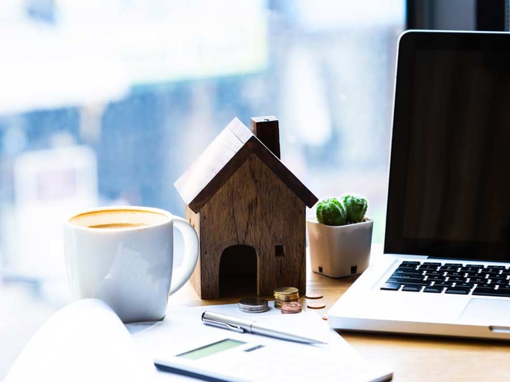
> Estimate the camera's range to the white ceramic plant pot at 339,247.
102.8 cm
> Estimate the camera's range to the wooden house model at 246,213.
96.6 cm
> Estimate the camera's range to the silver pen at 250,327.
87.3 cm
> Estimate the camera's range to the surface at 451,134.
100.7 cm
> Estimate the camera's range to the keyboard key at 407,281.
93.6 cm
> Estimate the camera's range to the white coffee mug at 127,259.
87.9 cm
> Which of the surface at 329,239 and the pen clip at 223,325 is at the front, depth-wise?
the pen clip at 223,325
